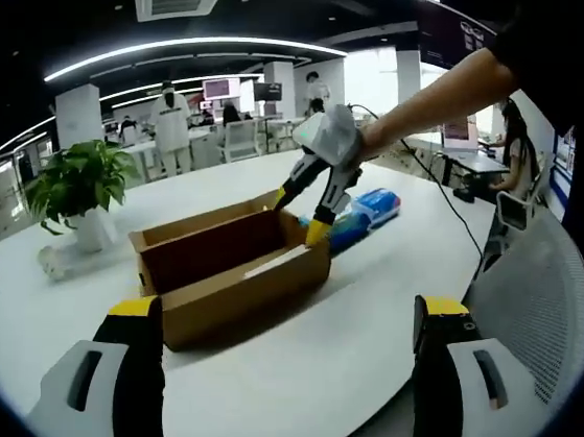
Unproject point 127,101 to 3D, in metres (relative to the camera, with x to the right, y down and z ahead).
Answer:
(-4.845, -3.372, 4.479)

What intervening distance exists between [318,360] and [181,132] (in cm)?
286.9

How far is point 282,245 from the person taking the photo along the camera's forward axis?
0.476 m

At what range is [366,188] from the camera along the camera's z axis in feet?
2.480

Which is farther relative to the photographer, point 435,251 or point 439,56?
point 439,56

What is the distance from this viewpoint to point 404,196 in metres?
0.681

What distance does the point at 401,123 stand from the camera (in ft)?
0.852

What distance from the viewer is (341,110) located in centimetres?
24.2

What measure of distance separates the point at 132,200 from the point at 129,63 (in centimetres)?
512.4

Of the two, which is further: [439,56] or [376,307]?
[439,56]

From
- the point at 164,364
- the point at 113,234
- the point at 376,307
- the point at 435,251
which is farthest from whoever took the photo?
the point at 113,234

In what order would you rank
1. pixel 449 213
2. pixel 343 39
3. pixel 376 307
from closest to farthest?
1. pixel 376 307
2. pixel 449 213
3. pixel 343 39

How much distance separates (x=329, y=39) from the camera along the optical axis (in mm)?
4089

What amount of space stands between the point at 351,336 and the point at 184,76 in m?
7.288

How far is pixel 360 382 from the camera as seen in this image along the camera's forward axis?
210mm

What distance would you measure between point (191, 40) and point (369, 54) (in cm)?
431.1

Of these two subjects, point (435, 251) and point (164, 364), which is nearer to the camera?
point (164, 364)

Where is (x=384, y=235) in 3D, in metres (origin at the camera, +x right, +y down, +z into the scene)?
(0.221, 0.042, 0.494)

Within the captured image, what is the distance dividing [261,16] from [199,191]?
4109 mm

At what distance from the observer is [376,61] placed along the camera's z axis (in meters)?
4.240

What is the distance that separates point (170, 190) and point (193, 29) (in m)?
4.068

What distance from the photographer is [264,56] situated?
5187 millimetres

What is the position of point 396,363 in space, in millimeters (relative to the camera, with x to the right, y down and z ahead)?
(140, 196, 224)
